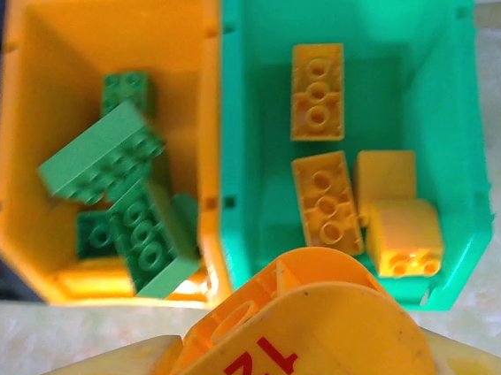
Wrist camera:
Along the image's vertical axis, the green brick at (119,145) is displaced from the orange-yellow bin at (62,43) in this direction: down.
To bring the green brick at (119,145) to the horizontal middle of the image, push it to the right.
If the yellow brick at (318,105) were picked up and set down at the green brick at (119,145), it would have traveled across the image to the left.
Given the location of the orange-yellow bin at (62,43), the move that brings the yellow brick at (318,105) there in camera terms is 16.1 centimeters to the left, 3.8 centimeters up and 0.6 centimeters back.
